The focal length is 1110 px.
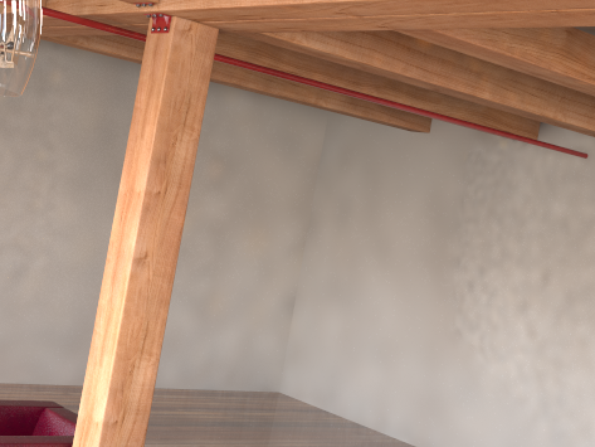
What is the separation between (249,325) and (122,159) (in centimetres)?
247

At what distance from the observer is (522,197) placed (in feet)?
34.0

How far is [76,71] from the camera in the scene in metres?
11.0

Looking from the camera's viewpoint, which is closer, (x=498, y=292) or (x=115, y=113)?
(x=498, y=292)

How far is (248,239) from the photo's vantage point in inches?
489

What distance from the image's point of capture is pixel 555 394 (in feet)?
32.1

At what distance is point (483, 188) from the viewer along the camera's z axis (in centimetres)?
1079

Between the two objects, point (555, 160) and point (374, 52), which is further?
point (555, 160)

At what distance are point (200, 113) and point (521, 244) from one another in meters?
4.81

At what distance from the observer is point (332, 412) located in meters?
12.1

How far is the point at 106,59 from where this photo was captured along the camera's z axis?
1112cm

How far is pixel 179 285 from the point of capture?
1195cm

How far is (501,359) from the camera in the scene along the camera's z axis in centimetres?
1034

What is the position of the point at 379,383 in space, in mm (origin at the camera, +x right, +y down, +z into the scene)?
(854, 1658, 11617)

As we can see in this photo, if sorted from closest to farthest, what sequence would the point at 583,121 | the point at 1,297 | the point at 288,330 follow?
the point at 583,121
the point at 1,297
the point at 288,330

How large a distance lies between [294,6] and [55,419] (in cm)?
336

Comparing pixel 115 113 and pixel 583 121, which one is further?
pixel 115 113

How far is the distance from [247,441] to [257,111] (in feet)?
12.6

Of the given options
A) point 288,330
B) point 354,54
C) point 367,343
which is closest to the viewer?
point 354,54

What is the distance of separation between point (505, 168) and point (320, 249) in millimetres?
2824

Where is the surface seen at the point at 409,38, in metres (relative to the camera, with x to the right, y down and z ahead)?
(0.74, -1.22, 7.26)

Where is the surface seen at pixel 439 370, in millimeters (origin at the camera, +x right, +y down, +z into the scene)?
(1401, 1446, 10949)

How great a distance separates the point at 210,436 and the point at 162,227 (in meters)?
4.18
